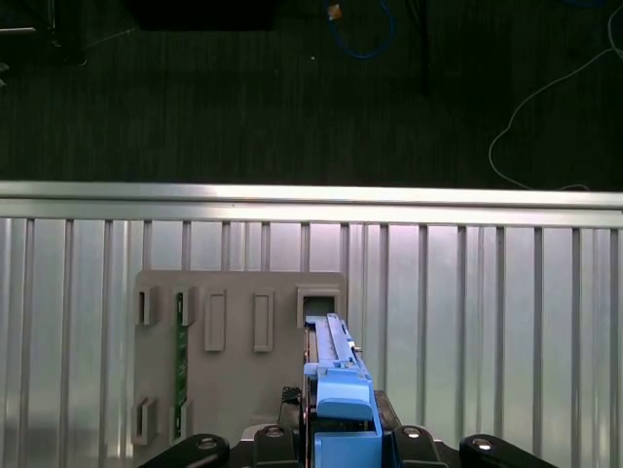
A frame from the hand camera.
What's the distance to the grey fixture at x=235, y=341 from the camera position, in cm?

37.2 centimeters

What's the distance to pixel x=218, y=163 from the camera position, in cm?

120.8 centimeters

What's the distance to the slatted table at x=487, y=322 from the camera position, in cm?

39.1 centimeters

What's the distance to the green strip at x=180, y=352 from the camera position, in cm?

36.2 centimeters

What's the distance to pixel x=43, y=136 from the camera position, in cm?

120.9 centimeters

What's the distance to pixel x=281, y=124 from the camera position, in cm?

121.1 centimeters

